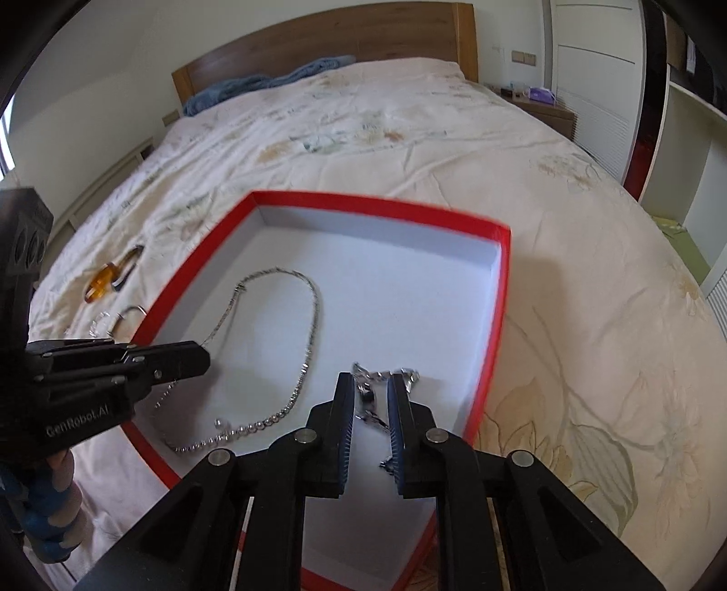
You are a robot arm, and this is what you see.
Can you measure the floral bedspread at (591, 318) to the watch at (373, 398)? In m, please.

0.140 m

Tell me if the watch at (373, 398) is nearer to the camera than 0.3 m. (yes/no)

yes

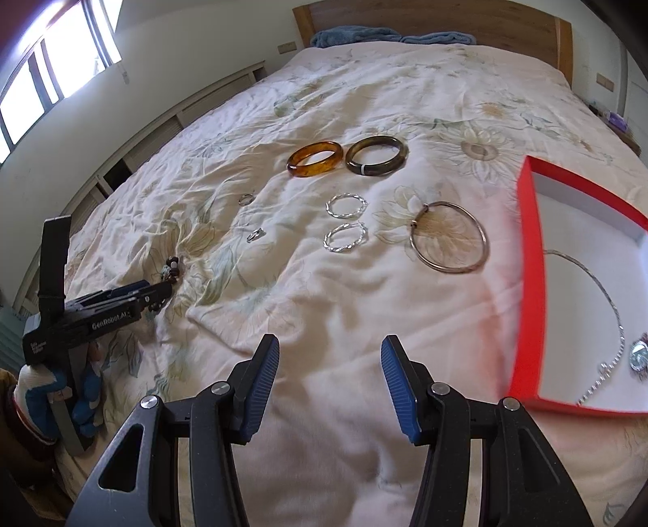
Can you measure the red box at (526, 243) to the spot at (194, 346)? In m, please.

0.279 m

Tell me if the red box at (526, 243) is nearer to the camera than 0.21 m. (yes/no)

yes

